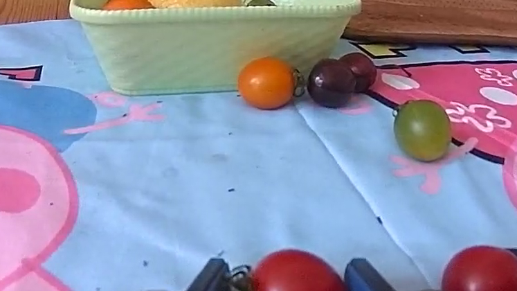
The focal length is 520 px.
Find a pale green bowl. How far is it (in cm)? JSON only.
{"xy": [187, 49], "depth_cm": 26.7}
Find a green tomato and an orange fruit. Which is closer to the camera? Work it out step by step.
Green tomato: at (421, 127), depth ~ 23.8 cm
Orange fruit: at (268, 80), depth ~ 27.1 cm
Depths: 23.8 < 27.1
Closer: green tomato
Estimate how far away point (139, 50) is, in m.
0.261
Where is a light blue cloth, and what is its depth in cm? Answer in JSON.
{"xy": [171, 183], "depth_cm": 21.3}
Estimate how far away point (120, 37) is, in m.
0.252
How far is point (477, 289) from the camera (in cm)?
15.0
